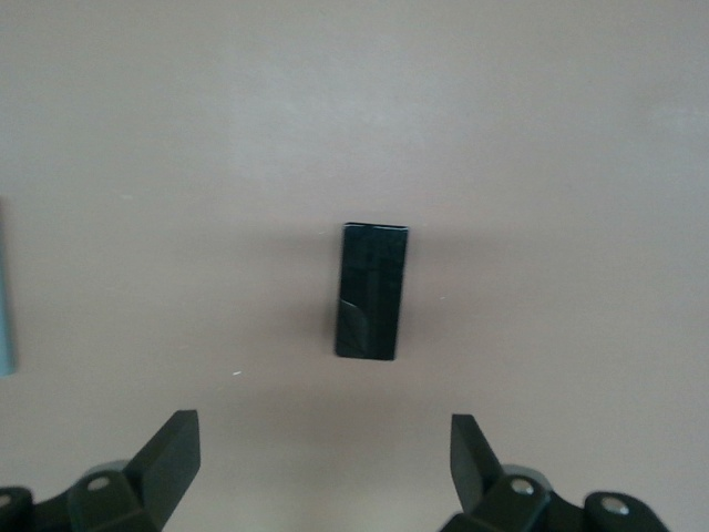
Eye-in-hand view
- the phone at pixel <372, 290> distance to camera (mm): 486
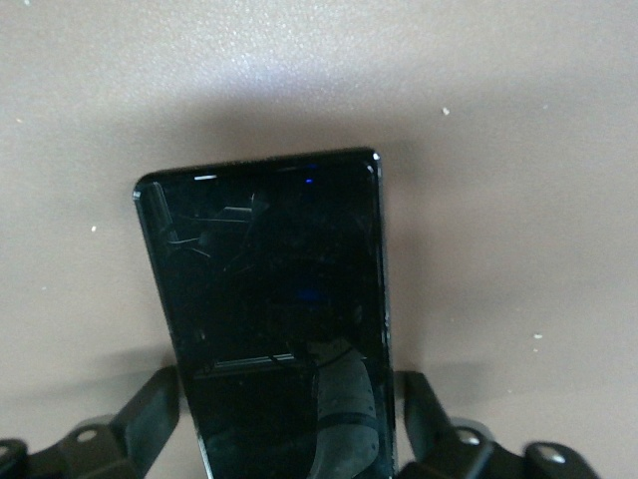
- the glossy phone at pixel <271, 309> distance to camera (mm): 114
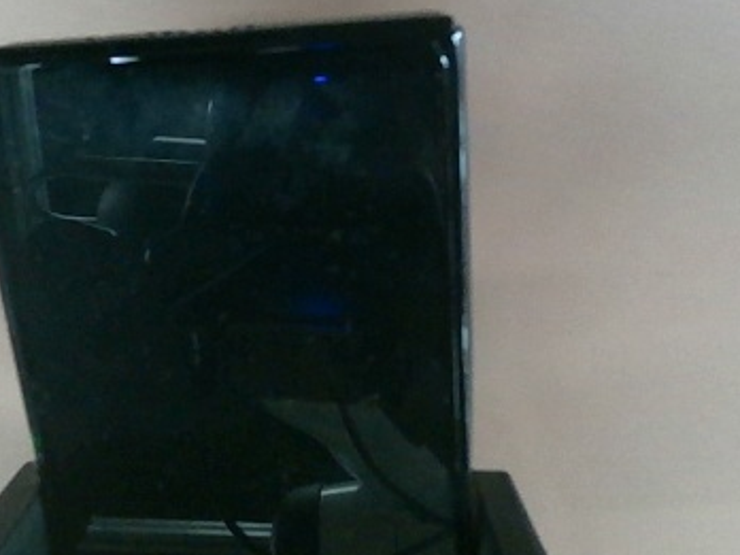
- the spot at <326, 294> distance to camera (mm): 117
